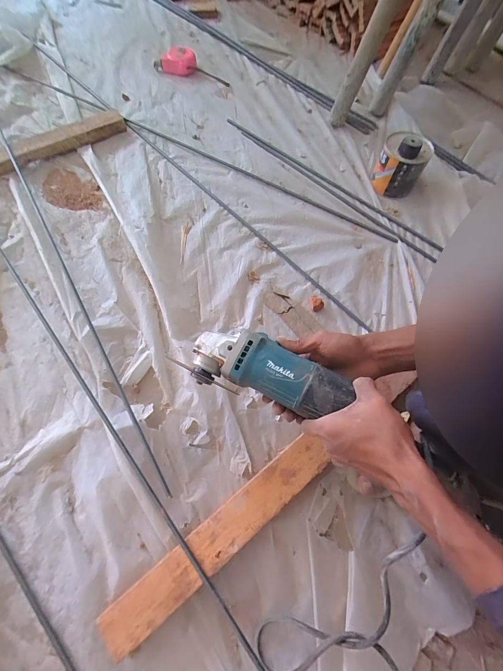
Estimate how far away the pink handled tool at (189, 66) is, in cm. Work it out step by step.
Edges: (154, 66), (228, 83)
Actual size parallel to the image plane ≈ 22.8 cm
Size in the image = √((228 - 154)² + (83 - 66)²) = 76 px
Focal length ≈ 300 px
Depth = focal length × actual size / size in the image = 300 × 22.8 / 76 = 90.0 cm
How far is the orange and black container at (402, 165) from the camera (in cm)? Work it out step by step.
Edges: (416, 133), (388, 198)
Actual size parallel to the image plane ≈ 15.2 cm
Size in the image = √((416 - 388)² + (198 - 133)²) = 71 px
Depth = focal length × actual size / size in the image = 300 × 15.2 / 71 = 64.2 cm
